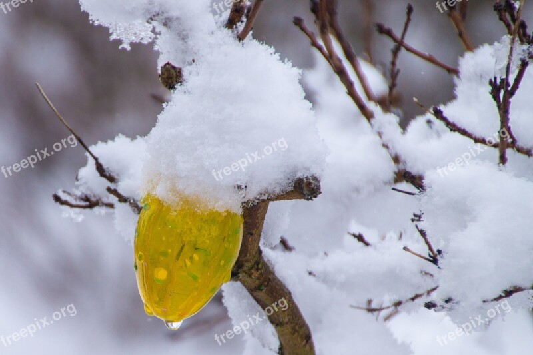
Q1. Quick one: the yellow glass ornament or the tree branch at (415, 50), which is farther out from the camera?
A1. The tree branch

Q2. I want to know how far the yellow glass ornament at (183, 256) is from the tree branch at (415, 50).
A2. 0.184 m

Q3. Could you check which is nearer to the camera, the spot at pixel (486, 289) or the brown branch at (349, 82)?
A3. The spot at pixel (486, 289)

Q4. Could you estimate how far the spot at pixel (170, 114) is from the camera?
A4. 0.221 m

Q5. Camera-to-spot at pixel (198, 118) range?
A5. 0.217 m

